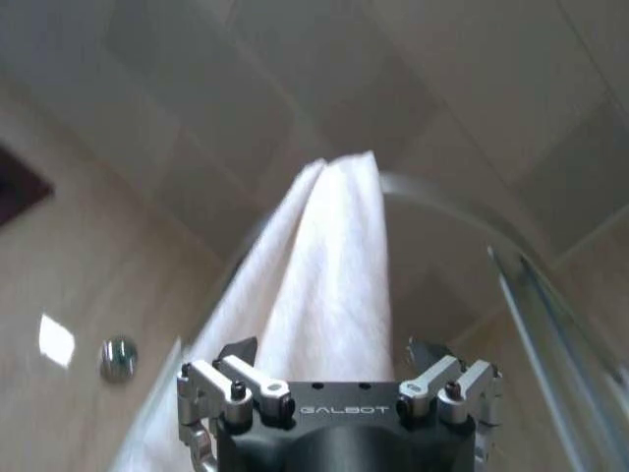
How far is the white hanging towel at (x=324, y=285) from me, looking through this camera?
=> 14.8 inches
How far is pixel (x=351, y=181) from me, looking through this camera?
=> 22.5 inches
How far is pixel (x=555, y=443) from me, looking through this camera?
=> 32.2 inches
